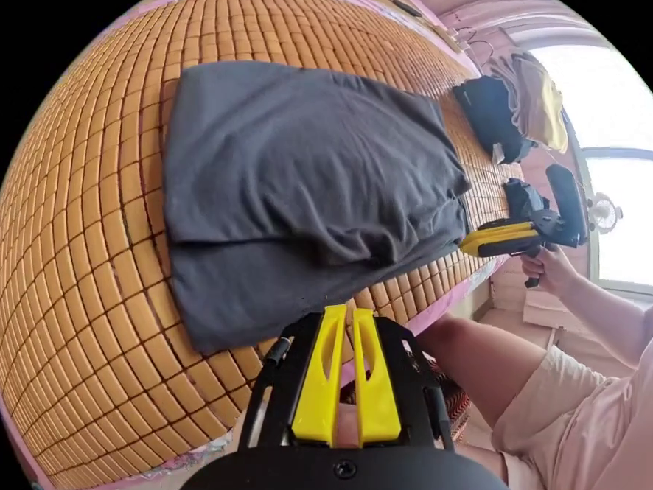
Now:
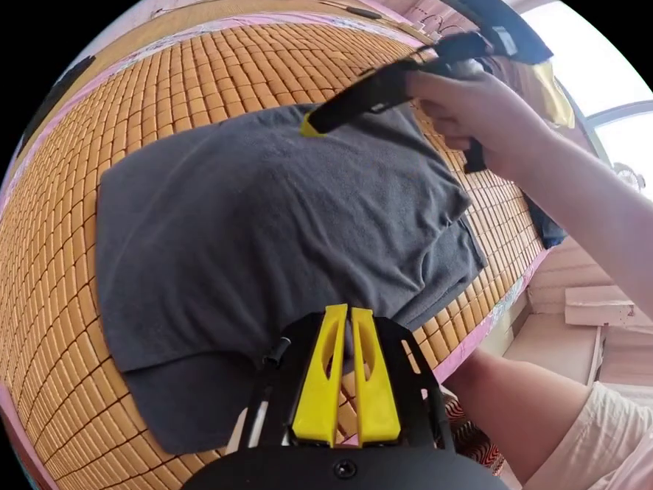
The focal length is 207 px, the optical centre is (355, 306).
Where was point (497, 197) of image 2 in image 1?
[486, 192]
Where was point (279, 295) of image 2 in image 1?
[343, 207]
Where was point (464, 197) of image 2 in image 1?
[467, 182]
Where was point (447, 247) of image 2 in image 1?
[449, 215]
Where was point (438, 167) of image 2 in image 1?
[451, 156]
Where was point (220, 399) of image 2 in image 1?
[276, 285]
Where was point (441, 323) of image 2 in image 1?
[439, 268]
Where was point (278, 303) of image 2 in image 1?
[341, 213]
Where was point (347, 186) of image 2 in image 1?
[394, 148]
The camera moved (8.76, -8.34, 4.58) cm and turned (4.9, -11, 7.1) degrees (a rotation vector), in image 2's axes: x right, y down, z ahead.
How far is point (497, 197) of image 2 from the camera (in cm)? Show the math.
Same point in image 1: (486, 192)
Lens distortion: too large to triangulate
Depth ~ 35.6 cm
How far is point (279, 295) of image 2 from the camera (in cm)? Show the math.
Same point in image 1: (343, 207)
Lens distortion: small
With the camera's turn undone = (343, 207) rotated by (-4.9, 11, -7.1) degrees = (372, 228)
Parallax in x = 372 - 279 = 93 px
Pixels from centre = 372 - 355 = 17 px
Depth = (focal length * move right - pixels from centre * move ahead) / parallax = (207 * 8.76 - 17 * 4.58) / 93 = (1813.32 - 77.86) / 93 = 1735.46 / 93 = 18.7 cm
